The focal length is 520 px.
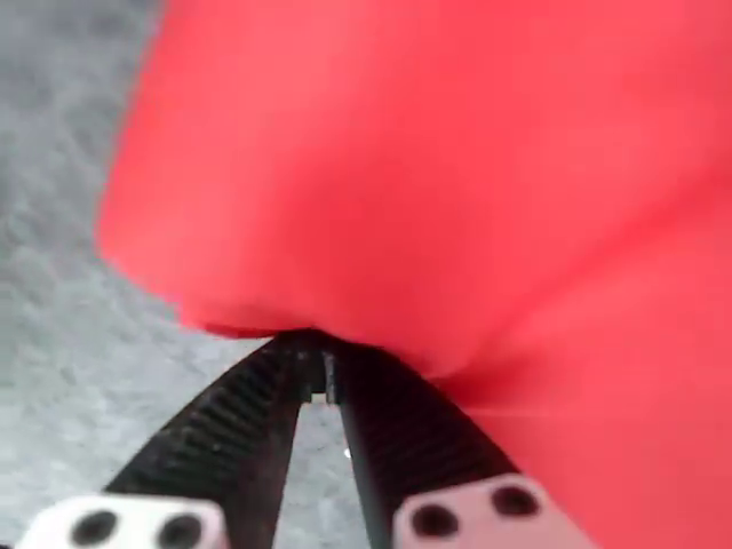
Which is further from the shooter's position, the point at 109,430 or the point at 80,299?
the point at 109,430

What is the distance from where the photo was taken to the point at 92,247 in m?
0.116

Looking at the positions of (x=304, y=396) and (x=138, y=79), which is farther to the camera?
(x=304, y=396)

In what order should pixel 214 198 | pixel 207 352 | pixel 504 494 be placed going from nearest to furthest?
pixel 504 494, pixel 214 198, pixel 207 352

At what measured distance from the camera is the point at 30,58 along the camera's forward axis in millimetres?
95

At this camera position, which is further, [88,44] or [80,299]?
[80,299]

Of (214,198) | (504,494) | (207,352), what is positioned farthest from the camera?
(207,352)

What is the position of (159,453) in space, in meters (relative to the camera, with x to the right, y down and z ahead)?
(-0.034, 0.031, 0.088)

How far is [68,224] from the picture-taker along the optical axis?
114 mm

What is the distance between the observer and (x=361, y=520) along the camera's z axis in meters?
0.158

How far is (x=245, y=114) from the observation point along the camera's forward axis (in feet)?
0.324

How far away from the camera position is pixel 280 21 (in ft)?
0.289

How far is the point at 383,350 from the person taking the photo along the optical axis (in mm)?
127

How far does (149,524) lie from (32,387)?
0.306 feet

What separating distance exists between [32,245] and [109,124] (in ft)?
0.126

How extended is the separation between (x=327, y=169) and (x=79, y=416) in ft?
0.345

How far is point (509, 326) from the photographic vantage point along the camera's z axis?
4.78 inches

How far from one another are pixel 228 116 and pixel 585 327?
9.0cm

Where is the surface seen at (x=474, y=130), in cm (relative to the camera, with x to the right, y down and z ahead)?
(2.2, -2.6, 9.9)

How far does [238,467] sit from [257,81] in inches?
2.65

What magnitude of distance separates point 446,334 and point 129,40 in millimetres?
89

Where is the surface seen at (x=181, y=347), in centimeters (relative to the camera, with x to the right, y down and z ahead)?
(-4.4, 2.0, 12.9)

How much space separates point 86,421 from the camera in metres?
0.148
